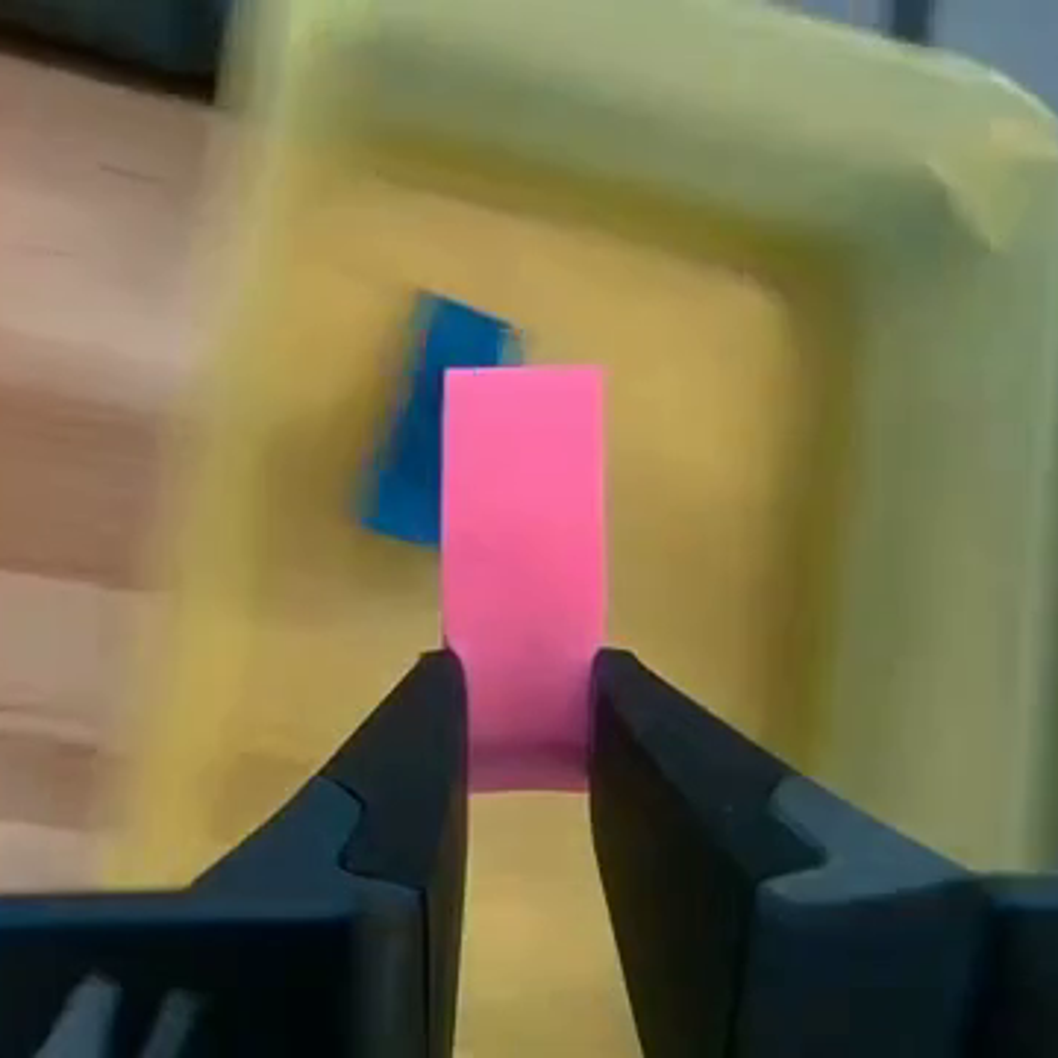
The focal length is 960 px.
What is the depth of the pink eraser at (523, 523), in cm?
10.0
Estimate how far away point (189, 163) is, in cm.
19.3
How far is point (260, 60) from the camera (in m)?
0.147
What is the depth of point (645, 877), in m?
0.080
